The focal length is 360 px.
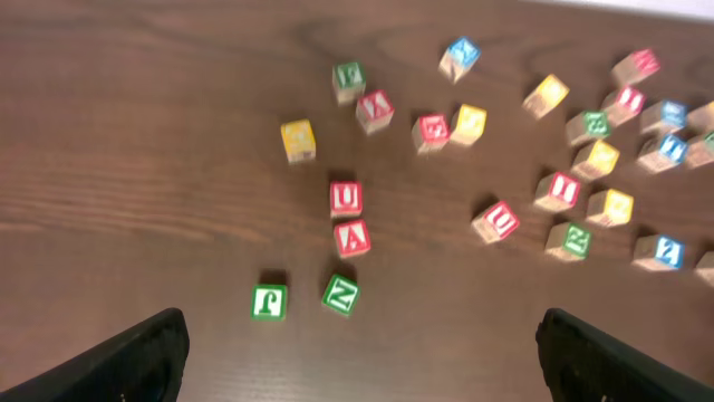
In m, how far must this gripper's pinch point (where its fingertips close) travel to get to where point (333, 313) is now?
0.280

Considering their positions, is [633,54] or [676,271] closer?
[676,271]

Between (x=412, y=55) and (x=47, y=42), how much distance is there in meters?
0.413

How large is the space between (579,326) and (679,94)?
1.882 ft

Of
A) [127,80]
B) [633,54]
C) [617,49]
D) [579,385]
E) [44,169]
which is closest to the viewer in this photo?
[579,385]

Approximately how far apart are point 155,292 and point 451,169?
1.093ft

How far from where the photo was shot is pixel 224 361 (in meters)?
0.341

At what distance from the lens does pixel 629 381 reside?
0.063m

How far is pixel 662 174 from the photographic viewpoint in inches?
17.51

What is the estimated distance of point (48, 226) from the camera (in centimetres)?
35.2

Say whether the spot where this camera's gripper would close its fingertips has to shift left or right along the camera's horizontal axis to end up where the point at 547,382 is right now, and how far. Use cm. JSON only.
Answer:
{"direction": "right", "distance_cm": 4.7}

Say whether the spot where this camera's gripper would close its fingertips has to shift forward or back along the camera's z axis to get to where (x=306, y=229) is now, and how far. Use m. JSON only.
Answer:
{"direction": "forward", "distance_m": 0.284}

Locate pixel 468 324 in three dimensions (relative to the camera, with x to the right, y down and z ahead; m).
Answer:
(0.112, 0.127, 0.375)

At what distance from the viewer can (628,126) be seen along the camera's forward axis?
0.456 metres

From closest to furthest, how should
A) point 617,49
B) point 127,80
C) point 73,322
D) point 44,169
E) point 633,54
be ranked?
point 73,322, point 44,169, point 127,80, point 633,54, point 617,49

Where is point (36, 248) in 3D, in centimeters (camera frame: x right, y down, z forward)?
(-31.2, 4.5, 34.6)

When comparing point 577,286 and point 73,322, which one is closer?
point 73,322

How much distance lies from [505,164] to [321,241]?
0.231 meters

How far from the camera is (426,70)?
442mm

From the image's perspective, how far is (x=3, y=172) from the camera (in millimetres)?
359

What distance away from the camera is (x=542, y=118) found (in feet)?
1.457

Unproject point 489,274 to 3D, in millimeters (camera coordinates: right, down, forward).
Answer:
(139, 78, 390)

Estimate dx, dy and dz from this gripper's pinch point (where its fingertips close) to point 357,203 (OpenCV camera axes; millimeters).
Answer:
(-2, -31, 265)

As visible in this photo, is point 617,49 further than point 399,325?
Yes

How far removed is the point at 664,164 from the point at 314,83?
0.427 meters

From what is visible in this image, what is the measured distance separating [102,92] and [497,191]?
45.1 cm

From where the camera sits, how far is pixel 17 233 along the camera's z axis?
1.138ft
